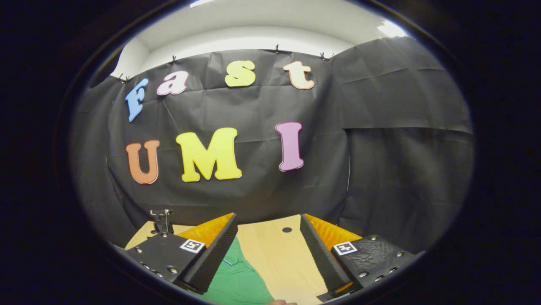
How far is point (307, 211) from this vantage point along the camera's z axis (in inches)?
32.59

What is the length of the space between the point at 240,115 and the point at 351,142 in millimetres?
759

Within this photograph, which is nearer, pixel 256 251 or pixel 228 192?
pixel 256 251

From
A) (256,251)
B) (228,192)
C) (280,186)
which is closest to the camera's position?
(256,251)

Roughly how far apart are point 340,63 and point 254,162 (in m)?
1.124

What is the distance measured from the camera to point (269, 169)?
760 millimetres

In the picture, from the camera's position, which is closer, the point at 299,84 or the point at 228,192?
the point at 228,192

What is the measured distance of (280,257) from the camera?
1.422 ft

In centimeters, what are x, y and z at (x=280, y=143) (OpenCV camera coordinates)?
(5.5, -8.1, 78.1)

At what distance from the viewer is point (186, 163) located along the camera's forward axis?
64.9cm

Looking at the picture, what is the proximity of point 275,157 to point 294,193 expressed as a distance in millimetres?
286

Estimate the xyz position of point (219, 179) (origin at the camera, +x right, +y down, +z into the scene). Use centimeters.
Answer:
(-28.7, 14.8, 69.9)

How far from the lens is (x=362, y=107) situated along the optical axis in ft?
2.292

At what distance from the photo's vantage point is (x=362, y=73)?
62.2cm

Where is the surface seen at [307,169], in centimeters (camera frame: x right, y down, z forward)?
(22.9, 9.9, 82.4)

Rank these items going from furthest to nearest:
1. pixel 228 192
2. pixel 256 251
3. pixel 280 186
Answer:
pixel 280 186, pixel 228 192, pixel 256 251

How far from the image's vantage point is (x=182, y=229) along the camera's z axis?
0.598 m

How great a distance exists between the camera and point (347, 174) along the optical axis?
84.6 cm

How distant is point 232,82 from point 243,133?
408 millimetres

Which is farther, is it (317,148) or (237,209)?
(317,148)

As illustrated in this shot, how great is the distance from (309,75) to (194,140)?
974mm

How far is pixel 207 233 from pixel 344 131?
1015 millimetres

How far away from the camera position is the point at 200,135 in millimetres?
680
